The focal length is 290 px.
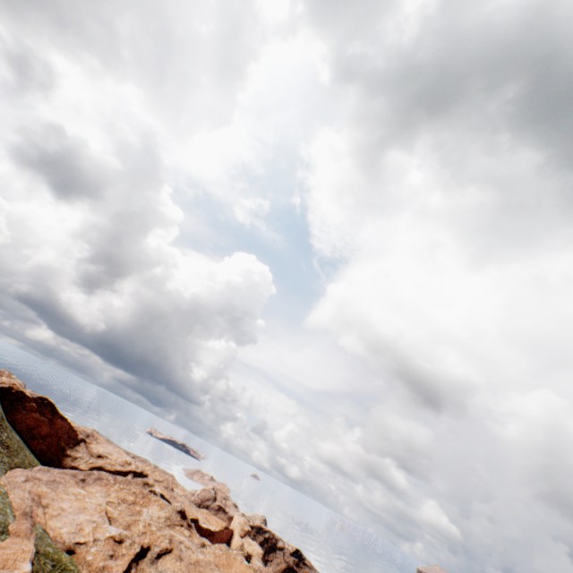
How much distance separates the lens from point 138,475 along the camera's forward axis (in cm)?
7088

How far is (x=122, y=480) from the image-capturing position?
5609 cm

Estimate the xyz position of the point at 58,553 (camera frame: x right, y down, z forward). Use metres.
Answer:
(-23.42, 27.47, 29.45)

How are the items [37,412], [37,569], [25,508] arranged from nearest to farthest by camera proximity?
[37,569] → [25,508] → [37,412]

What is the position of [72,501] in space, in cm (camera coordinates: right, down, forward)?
(-2896, 2908, 3869)

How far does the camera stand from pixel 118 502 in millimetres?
49281

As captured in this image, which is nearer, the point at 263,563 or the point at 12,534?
the point at 12,534

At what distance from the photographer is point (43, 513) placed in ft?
112

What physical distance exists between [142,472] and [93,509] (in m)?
37.9

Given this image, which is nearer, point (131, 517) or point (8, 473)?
point (8, 473)

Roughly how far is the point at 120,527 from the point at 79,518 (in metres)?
5.80

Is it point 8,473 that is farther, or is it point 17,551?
point 8,473

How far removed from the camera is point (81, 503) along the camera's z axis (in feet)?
130

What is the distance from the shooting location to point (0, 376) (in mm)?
54031

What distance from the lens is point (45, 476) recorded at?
40.7 meters

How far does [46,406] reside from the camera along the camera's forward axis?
56.5 m

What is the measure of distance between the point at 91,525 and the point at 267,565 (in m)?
66.4

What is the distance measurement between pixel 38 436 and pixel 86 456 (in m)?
14.3

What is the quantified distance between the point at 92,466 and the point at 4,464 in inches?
1161

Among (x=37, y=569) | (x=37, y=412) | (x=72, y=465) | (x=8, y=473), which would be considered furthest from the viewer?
(x=72, y=465)

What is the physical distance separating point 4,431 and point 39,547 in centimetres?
2378

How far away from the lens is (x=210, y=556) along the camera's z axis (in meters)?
45.4

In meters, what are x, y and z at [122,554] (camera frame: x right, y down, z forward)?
(-19.51, 31.85, 34.03)
